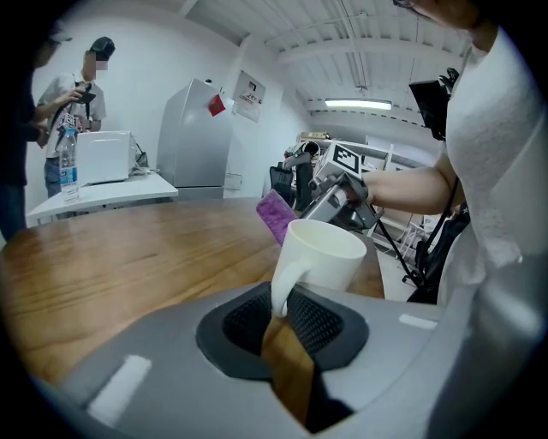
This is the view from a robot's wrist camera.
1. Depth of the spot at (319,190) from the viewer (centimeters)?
25.0cm
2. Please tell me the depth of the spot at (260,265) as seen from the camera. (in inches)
8.6in
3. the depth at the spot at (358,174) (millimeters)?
205mm
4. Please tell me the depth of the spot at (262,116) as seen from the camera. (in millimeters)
1746mm
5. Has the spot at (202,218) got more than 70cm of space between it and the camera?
No
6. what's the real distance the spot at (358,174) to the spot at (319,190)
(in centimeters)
7.9cm
